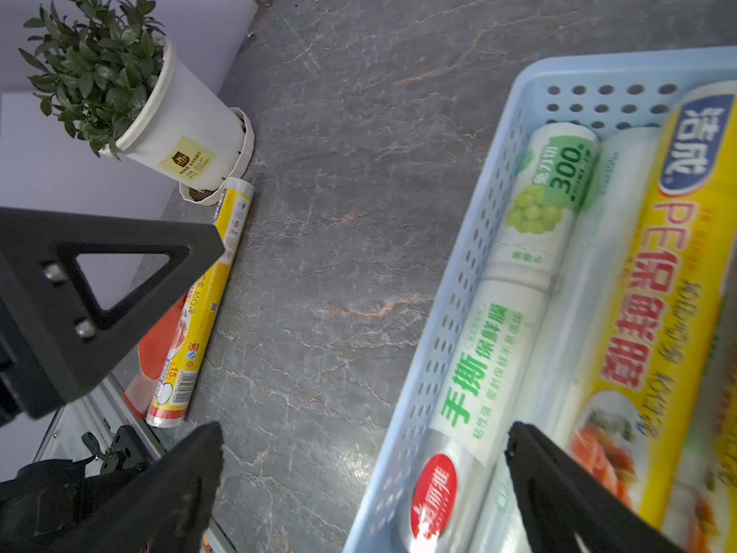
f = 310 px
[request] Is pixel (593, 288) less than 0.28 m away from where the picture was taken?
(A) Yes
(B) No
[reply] (A)
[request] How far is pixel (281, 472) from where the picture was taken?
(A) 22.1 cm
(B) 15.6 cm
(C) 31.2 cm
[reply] (C)
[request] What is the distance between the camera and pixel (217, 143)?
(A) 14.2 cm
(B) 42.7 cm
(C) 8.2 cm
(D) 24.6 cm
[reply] (B)
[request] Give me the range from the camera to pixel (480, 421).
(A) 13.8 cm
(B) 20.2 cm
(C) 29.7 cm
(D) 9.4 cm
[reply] (B)
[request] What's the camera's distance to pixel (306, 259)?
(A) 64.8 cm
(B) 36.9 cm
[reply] (B)
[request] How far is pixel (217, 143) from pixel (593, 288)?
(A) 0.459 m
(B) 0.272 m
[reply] (A)
